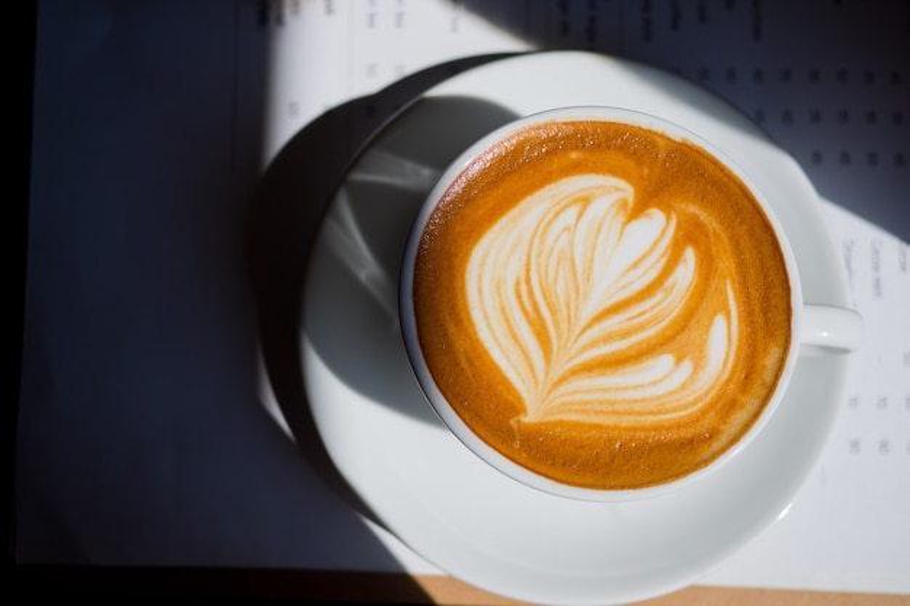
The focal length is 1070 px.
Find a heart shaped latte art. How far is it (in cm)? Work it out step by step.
Position in the image: (595, 305)
Opposite edges: (496, 224), (705, 398)
Apparent size = √((705 - 496)² + (398 - 224)²) = 272 px
True size ≈ 7.0 cm
Distance = focal length × true size / apparent size = 1070 × 7.0 / 272 = 27.5 cm
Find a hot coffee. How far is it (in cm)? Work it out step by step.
Position in the image: (602, 303)
Opposite edges: (442, 195), (762, 410)
Apparent size = √((762 - 442)² + (410 - 195)²) = 386 px
True size ≈ 9.9 cm
Distance = focal length × true size / apparent size = 1070 × 9.9 / 386 = 27.4 cm
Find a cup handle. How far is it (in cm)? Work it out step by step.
Position in the image: (832, 327)
Opposite edges: (803, 320), (861, 334)
Apparent size = √((861 - 803)² + (334 - 320)²) = 60 px
True size ≈ 1.5 cm
Distance = focal length × true size / apparent size = 1070 × 1.5 / 60 = 26.8 cm
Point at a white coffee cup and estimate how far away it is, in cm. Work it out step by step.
Position in the image: (806, 317)
Opposite edges: (400, 300), (858, 326)
Apparent size = √((858 - 400)² + (326 - 300)²) = 459 px
True size ≈ 11.5 cm
Distance = focal length × true size / apparent size = 1070 × 11.5 / 459 = 26.8 cm
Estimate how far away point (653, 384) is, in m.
0.272
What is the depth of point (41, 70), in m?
0.332
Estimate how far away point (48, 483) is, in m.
0.323
